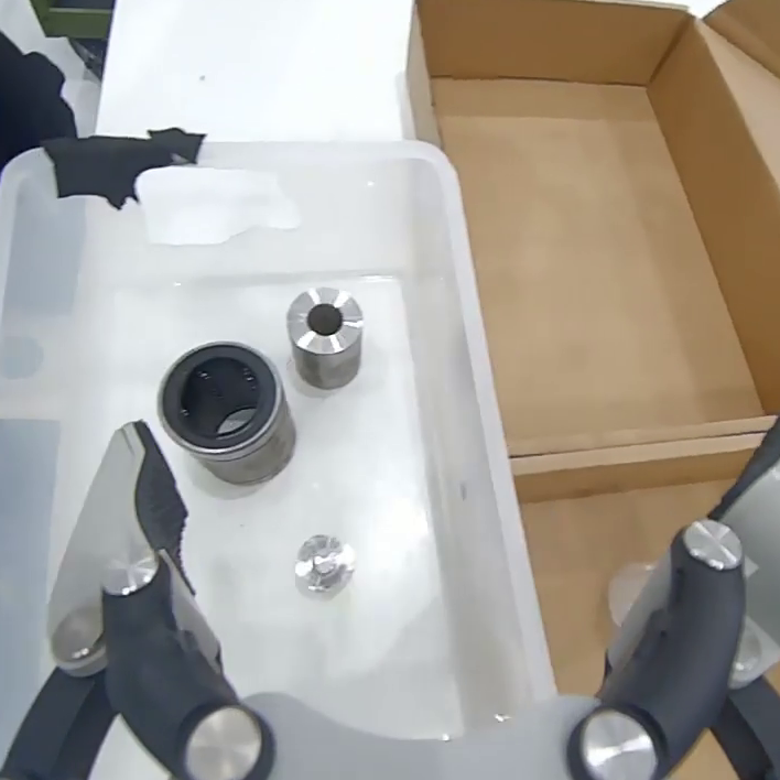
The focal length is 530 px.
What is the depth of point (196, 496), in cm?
27.3
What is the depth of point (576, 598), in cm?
27.9
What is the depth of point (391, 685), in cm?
25.6
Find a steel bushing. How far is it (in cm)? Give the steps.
Location: (325, 343)
Edges: (290, 338), (363, 338)
Size in the image = 363 − 290 = 73 px
True size ≈ 3.5 cm
Distance from the camera = focal length × true size ÷ size in the image = 530 × 3.5 ÷ 73 = 25.4 cm
